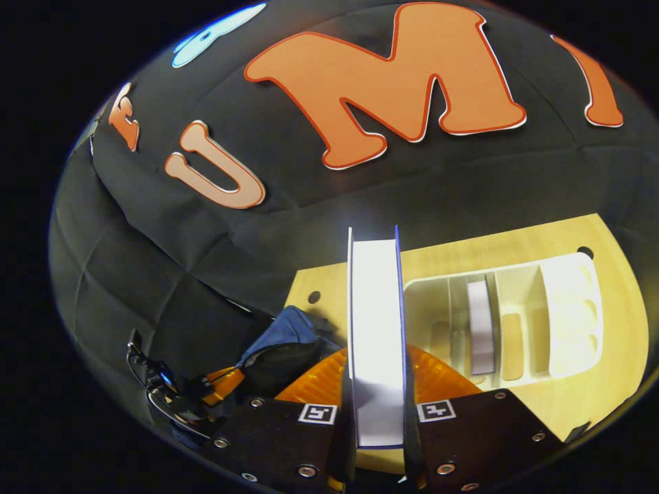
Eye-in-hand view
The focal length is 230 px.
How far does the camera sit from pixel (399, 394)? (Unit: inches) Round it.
roughly 4 inches
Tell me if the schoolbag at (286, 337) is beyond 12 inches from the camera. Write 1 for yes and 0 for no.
1
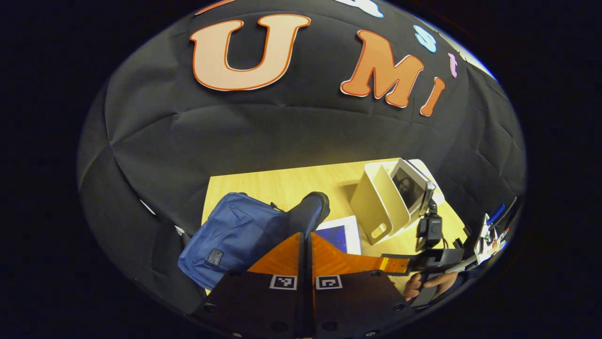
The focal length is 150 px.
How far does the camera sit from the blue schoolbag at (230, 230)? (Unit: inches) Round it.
roughly 13 inches
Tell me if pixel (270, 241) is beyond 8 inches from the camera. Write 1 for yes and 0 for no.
1
